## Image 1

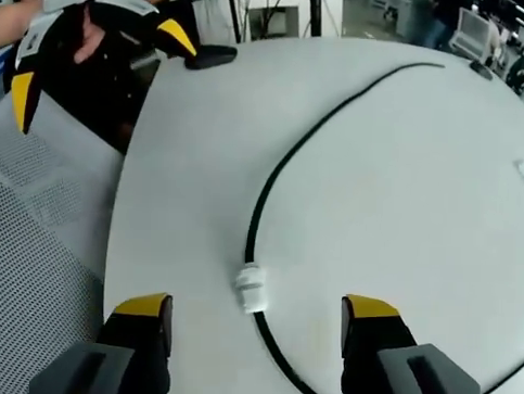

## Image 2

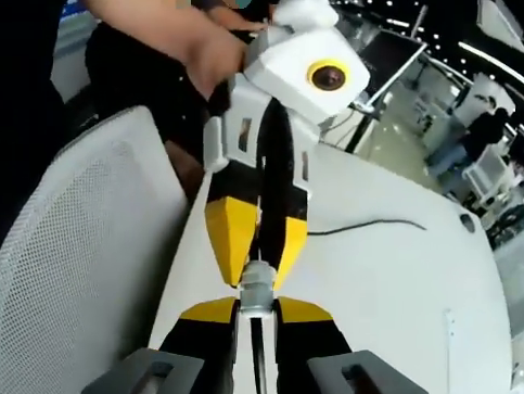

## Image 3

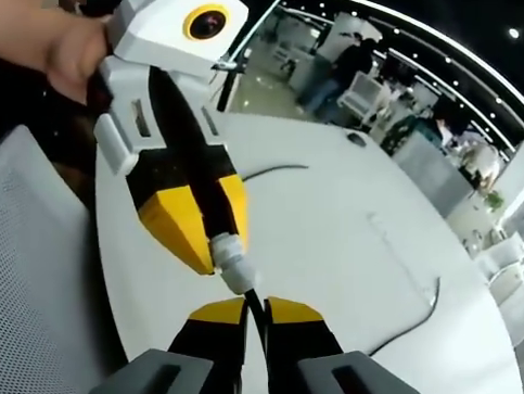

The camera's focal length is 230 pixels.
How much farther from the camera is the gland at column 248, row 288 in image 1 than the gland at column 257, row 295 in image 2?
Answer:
0.028m
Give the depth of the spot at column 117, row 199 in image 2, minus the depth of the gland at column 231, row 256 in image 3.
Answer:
0.129m
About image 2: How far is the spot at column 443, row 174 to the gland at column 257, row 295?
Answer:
3.469m
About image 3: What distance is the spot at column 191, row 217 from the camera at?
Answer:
0.112m
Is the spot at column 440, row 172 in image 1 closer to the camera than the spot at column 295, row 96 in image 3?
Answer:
yes
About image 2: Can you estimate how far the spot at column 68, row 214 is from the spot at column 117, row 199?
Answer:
0.077m
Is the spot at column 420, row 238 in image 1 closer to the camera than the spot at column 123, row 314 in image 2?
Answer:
yes
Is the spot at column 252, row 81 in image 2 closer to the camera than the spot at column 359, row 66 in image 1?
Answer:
yes
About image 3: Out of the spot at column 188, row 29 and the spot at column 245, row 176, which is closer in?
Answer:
the spot at column 188, row 29
